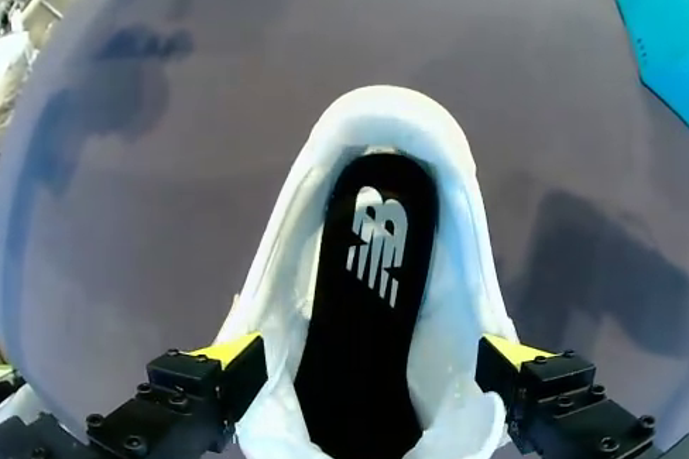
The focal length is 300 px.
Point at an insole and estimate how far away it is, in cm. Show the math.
Location: (383, 205)
Edge pixels: (313, 304), (418, 312)
Size in pixels = sqrt((418 - 313)**2 + (312 - 304)**2) = 105 px
Physical size ~ 5.4 cm
Depth = focal length * physical size / size in pixels = 300 * 5.4 / 105 = 15.4 cm
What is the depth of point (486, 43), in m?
0.211
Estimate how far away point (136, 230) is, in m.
0.190
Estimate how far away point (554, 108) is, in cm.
20.9
